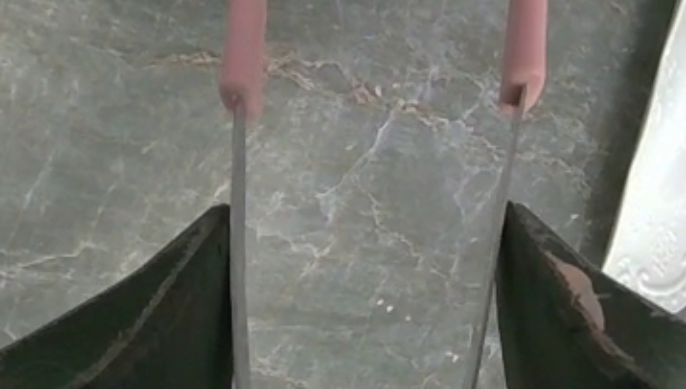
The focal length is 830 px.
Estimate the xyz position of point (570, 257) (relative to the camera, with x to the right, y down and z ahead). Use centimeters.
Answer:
(3.2, 0.9, 11.5)

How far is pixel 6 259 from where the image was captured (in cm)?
24.0

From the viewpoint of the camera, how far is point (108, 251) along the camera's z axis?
25.7 centimetres

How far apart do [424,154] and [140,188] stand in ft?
0.351

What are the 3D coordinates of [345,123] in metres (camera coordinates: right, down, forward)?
(0.001, -0.024, 0.279)

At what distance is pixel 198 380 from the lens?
112 mm

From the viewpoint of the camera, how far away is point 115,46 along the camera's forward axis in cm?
22.4

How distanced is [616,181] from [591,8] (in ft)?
0.324

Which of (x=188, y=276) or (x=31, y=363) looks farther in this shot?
(x=188, y=276)

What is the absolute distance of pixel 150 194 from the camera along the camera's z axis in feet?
0.832

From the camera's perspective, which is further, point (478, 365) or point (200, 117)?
point (478, 365)

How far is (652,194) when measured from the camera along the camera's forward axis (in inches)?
15.46

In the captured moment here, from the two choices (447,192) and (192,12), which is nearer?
(192,12)

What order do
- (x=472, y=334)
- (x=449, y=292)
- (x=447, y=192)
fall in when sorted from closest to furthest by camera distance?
(x=447, y=192) < (x=449, y=292) < (x=472, y=334)

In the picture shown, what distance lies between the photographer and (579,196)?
0.373 metres

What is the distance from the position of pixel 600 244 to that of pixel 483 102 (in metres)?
0.130

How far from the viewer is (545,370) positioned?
104 mm

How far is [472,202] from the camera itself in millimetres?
335

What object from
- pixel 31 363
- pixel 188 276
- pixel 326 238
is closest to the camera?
pixel 31 363

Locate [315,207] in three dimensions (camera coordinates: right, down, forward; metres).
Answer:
(-0.009, 0.004, 0.292)

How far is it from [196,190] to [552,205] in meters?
0.173

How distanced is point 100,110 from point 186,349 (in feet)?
0.464

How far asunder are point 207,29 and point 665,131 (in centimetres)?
23.1
